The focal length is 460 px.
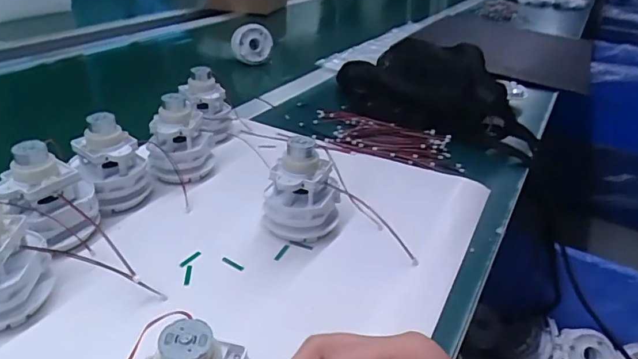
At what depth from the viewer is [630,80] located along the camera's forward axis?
1947 mm

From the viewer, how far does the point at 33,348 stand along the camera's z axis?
28.4cm

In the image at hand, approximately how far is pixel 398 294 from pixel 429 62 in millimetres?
362

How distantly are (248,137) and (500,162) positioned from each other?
31.5 cm

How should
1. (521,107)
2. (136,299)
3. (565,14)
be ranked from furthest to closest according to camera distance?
(565,14) > (521,107) > (136,299)

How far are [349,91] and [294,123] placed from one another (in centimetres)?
16.4

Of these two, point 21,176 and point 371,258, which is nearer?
point 21,176

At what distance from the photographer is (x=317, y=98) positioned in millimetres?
689

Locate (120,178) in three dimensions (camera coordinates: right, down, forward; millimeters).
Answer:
(-177, -1, 403)

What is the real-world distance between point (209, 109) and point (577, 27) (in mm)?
2056

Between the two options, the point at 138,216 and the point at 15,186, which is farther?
the point at 138,216

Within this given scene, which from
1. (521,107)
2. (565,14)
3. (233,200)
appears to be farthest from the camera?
(565,14)

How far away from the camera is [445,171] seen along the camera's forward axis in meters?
0.54

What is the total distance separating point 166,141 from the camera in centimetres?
45.1

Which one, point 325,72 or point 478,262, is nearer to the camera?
point 478,262

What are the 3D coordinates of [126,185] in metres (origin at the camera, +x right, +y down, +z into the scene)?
(-0.173, 0.005, 0.407)

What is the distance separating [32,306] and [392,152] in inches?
15.65

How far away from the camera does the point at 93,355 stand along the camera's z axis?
0.29 meters

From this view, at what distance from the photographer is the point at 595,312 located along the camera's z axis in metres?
0.75

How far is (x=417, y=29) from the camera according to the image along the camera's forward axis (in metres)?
1.25

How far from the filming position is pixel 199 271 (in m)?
0.36

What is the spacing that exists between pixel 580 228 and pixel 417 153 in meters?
1.67

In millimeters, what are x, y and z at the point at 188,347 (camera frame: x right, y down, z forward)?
(-57, 74, 200)
